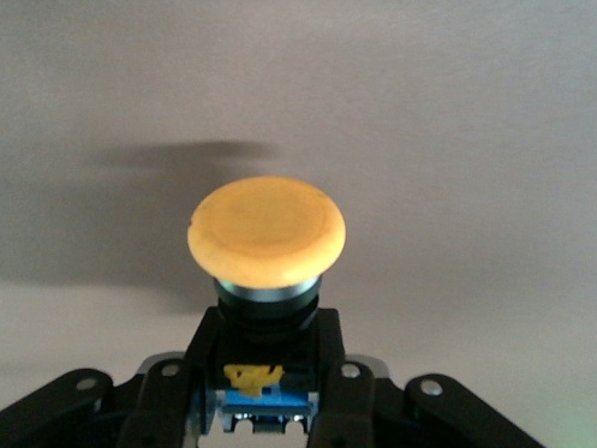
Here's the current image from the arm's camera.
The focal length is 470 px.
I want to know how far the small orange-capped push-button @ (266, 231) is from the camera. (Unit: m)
The depth is 0.112 meters.
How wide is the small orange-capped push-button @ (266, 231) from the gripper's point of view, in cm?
It's about 3.8 centimeters across.
